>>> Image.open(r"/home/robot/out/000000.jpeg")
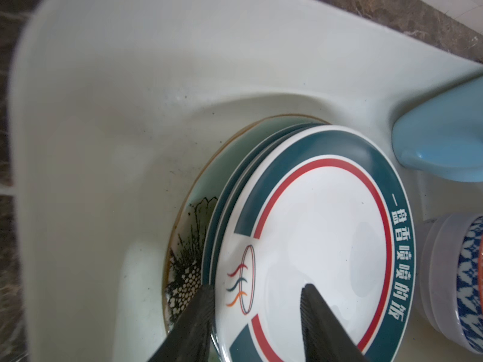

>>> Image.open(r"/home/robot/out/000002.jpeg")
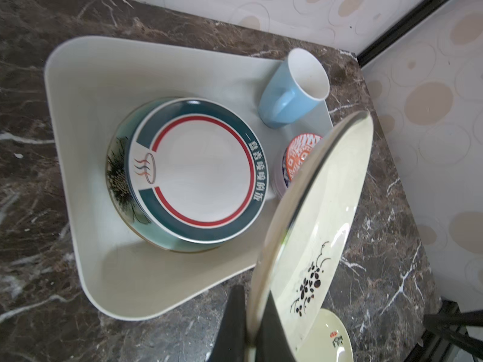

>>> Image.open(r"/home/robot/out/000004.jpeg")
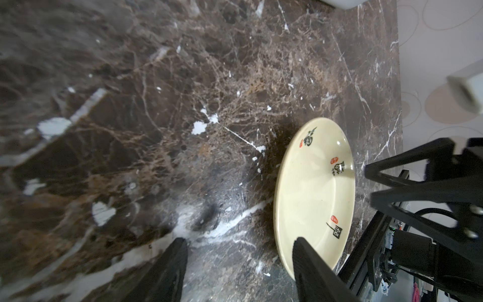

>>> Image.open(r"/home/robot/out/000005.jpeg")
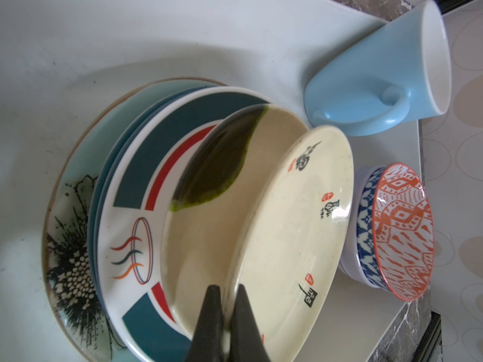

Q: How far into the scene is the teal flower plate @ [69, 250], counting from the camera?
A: 100mm
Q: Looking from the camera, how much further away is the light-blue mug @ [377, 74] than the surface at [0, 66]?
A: 82mm
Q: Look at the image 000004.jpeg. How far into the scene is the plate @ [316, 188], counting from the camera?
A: 188mm
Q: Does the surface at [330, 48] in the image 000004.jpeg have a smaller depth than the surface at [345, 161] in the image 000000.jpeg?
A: no
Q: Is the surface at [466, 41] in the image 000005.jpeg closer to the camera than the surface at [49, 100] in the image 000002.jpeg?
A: no
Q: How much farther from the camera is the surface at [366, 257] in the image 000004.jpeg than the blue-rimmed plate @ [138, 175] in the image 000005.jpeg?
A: 192mm
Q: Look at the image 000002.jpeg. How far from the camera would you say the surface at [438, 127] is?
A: 523mm
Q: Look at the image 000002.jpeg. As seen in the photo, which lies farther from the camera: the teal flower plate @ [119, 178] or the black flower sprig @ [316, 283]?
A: the teal flower plate
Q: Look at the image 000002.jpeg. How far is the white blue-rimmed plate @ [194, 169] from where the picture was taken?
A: 280mm
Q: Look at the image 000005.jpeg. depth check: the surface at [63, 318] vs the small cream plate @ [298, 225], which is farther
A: the small cream plate @ [298, 225]
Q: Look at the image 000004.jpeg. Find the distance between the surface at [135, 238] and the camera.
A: 87mm
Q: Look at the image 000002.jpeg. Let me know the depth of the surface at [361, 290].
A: 395mm
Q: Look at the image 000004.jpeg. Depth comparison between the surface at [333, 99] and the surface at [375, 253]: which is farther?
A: the surface at [375, 253]
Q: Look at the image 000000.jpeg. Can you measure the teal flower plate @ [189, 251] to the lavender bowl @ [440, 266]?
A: 203mm
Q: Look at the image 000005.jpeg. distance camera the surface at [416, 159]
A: 244mm
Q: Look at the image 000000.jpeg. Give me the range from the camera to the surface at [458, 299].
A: 146mm
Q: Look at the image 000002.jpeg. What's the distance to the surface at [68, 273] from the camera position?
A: 218mm
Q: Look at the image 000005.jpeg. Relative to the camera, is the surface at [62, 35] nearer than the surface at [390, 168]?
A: yes
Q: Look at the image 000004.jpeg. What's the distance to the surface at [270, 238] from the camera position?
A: 149mm
